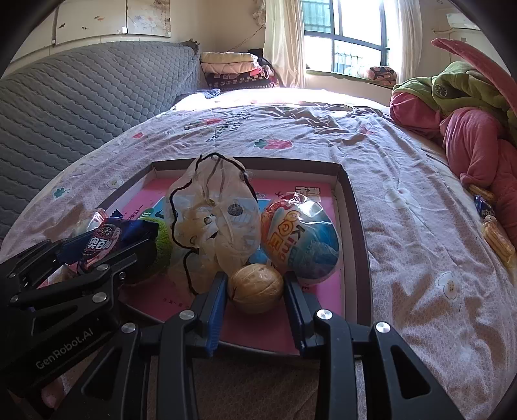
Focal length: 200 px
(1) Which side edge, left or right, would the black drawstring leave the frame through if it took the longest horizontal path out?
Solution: right
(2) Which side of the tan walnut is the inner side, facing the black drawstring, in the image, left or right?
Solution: left
